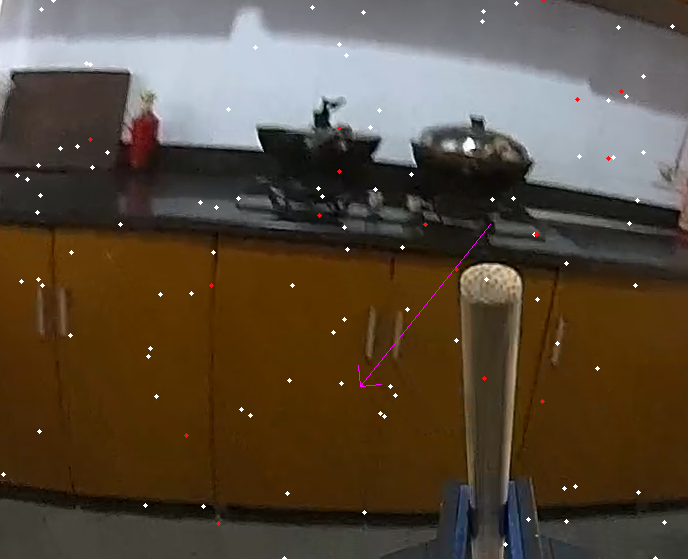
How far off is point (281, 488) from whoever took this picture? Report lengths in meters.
Its depth is about 1.49 metres.
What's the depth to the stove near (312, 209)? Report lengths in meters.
Roughly 1.43 metres from the viewpoint.
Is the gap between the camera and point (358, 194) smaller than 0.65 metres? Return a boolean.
false
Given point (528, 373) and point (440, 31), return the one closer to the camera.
Point (528, 373) is closest.
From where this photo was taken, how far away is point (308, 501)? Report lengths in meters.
Around 1.50 metres.
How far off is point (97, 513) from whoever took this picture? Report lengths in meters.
It's 1.47 metres away.
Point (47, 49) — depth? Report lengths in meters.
That's 1.71 metres.
